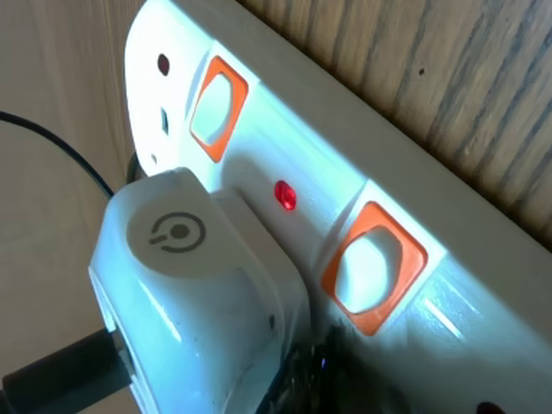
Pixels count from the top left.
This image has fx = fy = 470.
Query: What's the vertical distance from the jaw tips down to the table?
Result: 0.030 metres
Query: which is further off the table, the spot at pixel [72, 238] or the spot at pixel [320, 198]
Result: the spot at pixel [320, 198]
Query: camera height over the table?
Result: 0.073 metres
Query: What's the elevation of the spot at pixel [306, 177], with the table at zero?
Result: 0.021 metres
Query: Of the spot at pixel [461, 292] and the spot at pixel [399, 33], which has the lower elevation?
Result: the spot at pixel [399, 33]
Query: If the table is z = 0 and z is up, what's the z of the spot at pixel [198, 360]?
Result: 0.054 metres
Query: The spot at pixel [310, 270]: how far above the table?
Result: 0.026 metres
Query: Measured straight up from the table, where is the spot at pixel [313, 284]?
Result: 0.026 metres
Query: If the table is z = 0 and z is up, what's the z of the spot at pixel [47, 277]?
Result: 0.038 metres
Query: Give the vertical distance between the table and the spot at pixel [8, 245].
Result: 0.063 metres
